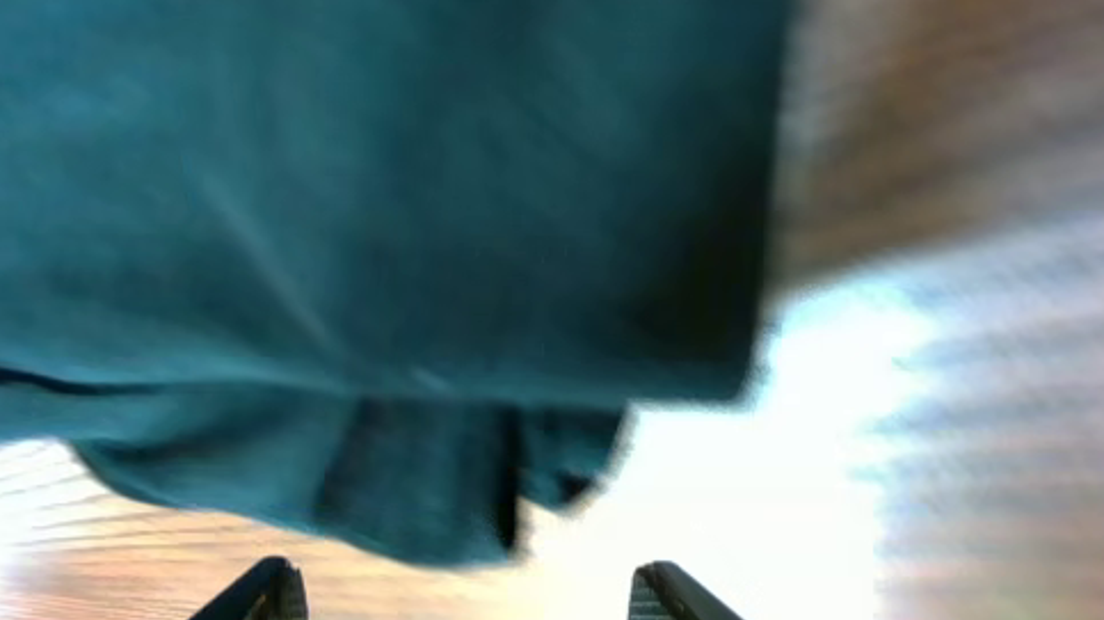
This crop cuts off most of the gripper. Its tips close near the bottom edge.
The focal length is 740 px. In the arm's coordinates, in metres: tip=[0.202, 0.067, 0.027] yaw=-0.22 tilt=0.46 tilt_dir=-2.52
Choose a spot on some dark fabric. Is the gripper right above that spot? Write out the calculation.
Dark fabric: at (254, 202)
Going straight down, the gripper lands at: (535, 394)
Offset right in the picture ≈ -0.049 m
Offset up in the picture ≈ 0.023 m
Picture right, in the arm's axes = (cos(yaw), sin(yaw)) = (cos(-0.22), sin(-0.22)) = (0.976, -0.218)
Picture up, in the arm's axes = (-sin(yaw), cos(yaw)) = (0.218, 0.976)
Move = offset right · picture right + offset up · picture up = -0.049 · (0.976, -0.218) + 0.023 · (0.218, 0.976) = (-0.043, 0.033) m
New position = tip + move = (0.202, 0.067) + (-0.043, 0.033) = (0.159, 0.100) m
Length of the move = √((-0.043)² + 0.033²) = 0.054 m
Lined up (within 0.02 m)? 0.054 ≥ 0.02, so no
